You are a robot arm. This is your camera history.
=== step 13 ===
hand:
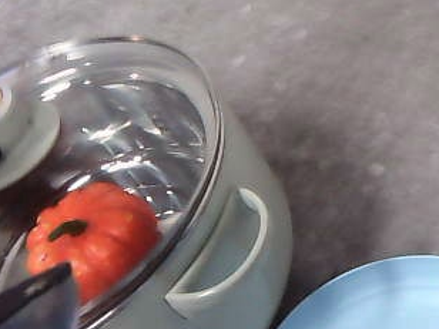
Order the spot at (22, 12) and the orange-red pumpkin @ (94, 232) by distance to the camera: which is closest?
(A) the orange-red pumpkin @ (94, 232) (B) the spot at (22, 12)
(A) the orange-red pumpkin @ (94, 232)
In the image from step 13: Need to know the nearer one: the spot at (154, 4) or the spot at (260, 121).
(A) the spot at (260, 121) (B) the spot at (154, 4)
(A) the spot at (260, 121)
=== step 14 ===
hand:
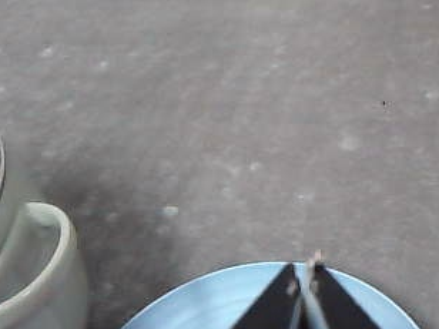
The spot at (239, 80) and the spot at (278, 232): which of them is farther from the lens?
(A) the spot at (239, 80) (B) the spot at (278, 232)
(A) the spot at (239, 80)
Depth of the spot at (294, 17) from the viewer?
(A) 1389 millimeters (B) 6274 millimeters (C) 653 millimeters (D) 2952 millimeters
(C) 653 millimeters
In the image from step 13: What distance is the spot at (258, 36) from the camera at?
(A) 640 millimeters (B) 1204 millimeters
(A) 640 millimeters
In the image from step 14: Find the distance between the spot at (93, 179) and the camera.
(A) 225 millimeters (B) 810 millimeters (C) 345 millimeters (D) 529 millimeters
(D) 529 millimeters
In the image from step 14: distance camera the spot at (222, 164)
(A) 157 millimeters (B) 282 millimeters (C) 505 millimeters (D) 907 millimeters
(C) 505 millimeters
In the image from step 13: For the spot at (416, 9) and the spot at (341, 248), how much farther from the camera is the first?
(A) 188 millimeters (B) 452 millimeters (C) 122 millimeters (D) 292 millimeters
(C) 122 millimeters
